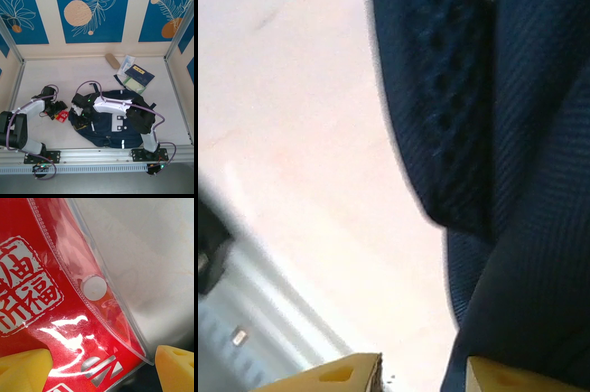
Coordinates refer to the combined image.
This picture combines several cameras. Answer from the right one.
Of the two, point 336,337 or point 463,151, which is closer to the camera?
point 463,151

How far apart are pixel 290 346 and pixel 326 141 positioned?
0.132 m

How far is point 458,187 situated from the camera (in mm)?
76

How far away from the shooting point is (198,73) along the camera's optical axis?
0.189 m

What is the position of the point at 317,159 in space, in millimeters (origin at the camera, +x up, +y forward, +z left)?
(13, 166, 28)

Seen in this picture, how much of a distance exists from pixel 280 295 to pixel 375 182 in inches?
3.96

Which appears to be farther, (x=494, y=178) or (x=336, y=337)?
(x=336, y=337)

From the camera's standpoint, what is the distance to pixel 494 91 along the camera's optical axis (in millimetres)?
71

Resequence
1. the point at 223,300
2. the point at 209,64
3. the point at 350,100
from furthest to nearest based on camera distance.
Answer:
the point at 223,300
the point at 209,64
the point at 350,100

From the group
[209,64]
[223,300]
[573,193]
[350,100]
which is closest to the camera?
[573,193]

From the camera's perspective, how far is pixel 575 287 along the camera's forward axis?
2.53 inches

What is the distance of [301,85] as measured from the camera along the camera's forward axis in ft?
0.512

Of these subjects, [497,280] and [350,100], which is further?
[350,100]

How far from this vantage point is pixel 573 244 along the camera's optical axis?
0.201 feet

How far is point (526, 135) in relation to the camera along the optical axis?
0.067 metres

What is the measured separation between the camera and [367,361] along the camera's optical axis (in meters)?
0.084

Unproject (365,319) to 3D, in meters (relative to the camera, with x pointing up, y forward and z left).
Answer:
(-0.053, 0.187, 0.012)

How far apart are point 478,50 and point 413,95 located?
0.012 meters

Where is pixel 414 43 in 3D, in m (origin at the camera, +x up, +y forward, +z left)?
(0.024, 0.070, -0.003)

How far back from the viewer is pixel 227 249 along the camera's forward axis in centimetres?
23.0

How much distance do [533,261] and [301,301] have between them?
0.164 m

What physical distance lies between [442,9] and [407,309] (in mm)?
124

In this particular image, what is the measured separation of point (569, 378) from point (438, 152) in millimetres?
44
